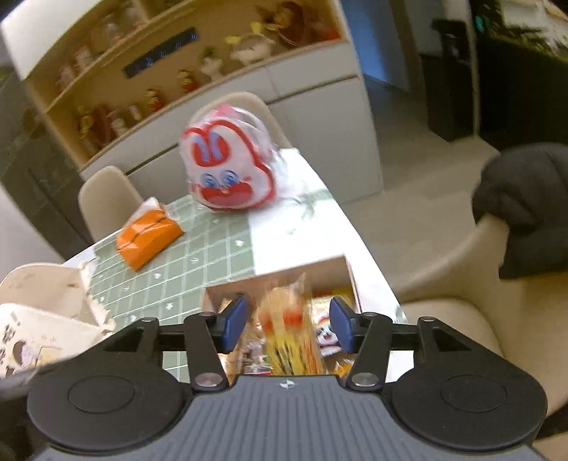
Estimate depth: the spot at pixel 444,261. 551 mm.
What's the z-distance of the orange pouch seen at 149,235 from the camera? 530 mm.
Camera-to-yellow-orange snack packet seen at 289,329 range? 267 mm.
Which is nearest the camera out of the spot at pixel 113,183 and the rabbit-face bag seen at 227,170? The rabbit-face bag seen at 227,170.
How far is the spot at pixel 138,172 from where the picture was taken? 1292 mm.
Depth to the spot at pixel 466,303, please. 547 mm.
